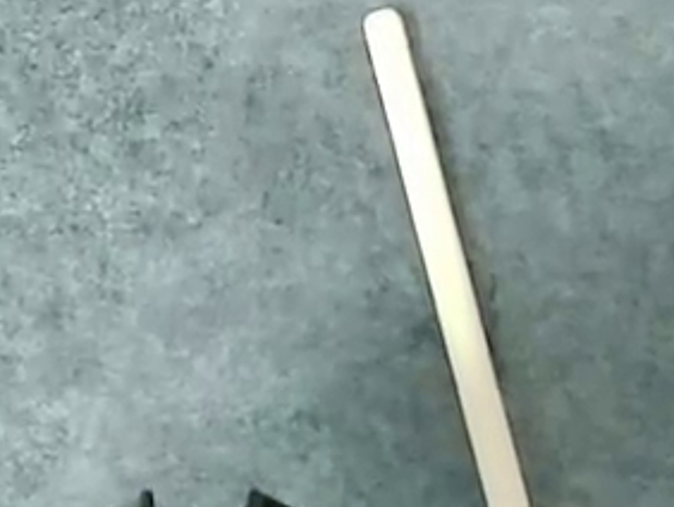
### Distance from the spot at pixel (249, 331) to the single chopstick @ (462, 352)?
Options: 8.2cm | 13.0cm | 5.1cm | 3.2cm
3.2cm

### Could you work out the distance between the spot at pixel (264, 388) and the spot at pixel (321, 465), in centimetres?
1.5cm

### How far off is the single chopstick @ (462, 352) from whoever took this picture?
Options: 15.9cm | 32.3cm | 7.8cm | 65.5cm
15.9cm

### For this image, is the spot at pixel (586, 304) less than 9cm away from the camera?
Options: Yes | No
No

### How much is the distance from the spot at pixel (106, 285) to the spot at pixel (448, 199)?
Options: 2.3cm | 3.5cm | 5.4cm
5.4cm

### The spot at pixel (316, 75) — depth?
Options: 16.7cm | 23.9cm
16.7cm

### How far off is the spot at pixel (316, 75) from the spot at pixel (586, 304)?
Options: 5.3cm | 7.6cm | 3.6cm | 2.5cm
5.3cm

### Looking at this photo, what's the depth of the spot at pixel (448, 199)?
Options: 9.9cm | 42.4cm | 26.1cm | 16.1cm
16.1cm

